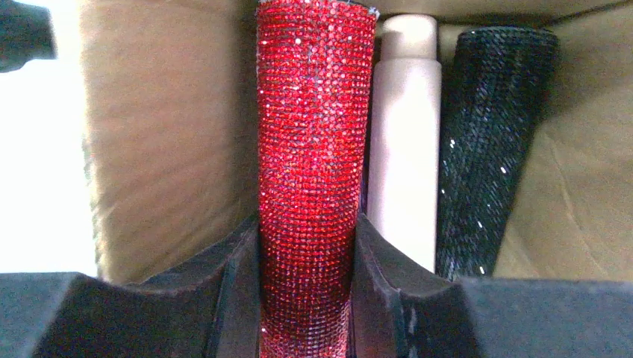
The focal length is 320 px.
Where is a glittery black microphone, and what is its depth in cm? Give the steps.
Position in the image: (504, 55)
Opposite edges: (440, 141), (523, 161)
Apparent span = sqrt((523 - 440)**2 + (161 - 141)**2) = 85 px
True span ~ 3.8 cm
Distance from the camera = focal length * true span / apparent span = 320 * 3.8 / 85 = 14.3 cm
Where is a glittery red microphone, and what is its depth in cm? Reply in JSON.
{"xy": [315, 33], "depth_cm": 9.3}
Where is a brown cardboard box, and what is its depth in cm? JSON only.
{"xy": [159, 54], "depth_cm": 8.0}
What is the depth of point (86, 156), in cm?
6.8
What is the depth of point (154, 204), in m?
0.089
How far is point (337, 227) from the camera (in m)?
0.112
